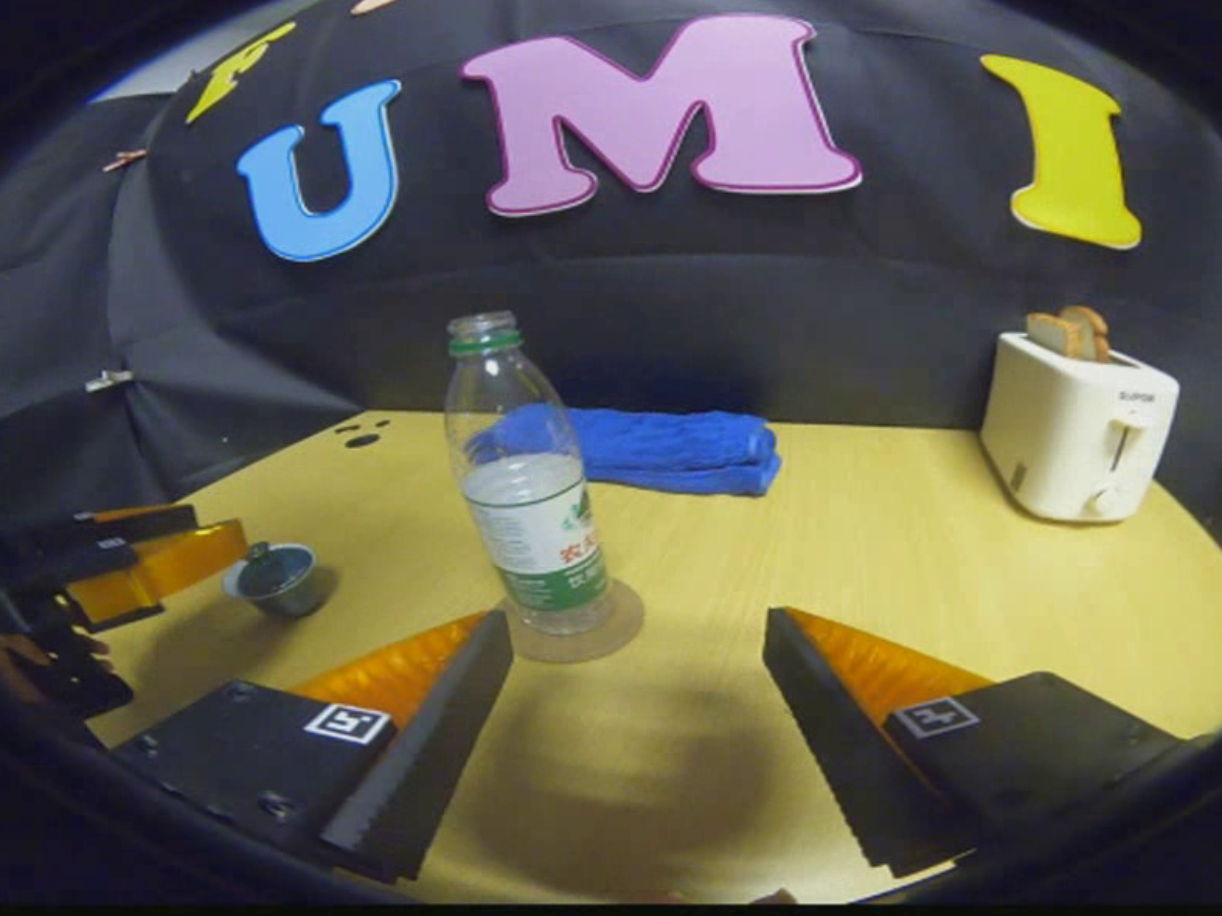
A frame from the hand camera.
I'd like to know the width of the bottle at pixel (x=533, y=500). Tell me briefly. The physical width of the bottle at pixel (x=533, y=500) comes out to 6.5 cm.
How far back from the lens is the bottle at pixel (x=533, y=500)? Tell me briefly. The distance from the camera to the bottle at pixel (x=533, y=500) is 25.1 cm.
